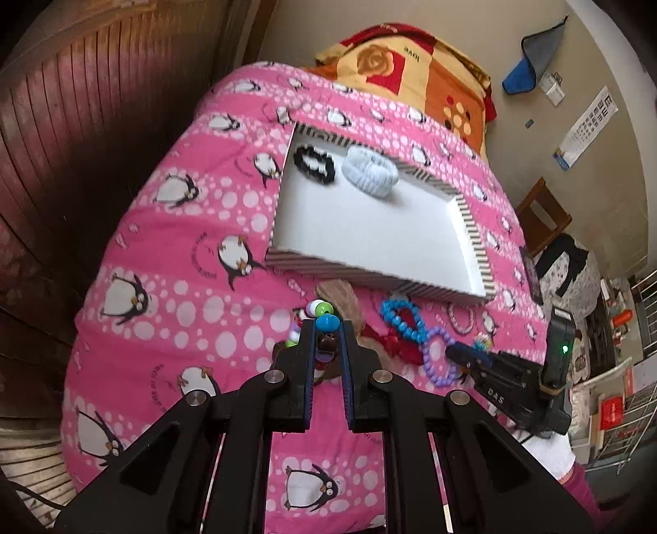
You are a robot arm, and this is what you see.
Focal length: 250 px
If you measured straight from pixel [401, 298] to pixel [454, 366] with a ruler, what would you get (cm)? Around 11.9 cm
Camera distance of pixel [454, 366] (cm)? Around 28.0 cm
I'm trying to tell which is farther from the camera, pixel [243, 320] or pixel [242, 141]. Pixel [242, 141]
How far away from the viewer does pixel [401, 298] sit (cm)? Around 29.4 cm
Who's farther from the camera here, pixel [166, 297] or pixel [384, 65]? Pixel [384, 65]
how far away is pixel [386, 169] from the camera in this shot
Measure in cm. Around 33.6 cm
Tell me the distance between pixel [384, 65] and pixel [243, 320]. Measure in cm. Around 67.5 cm
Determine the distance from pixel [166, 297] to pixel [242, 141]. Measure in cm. Around 23.0 cm
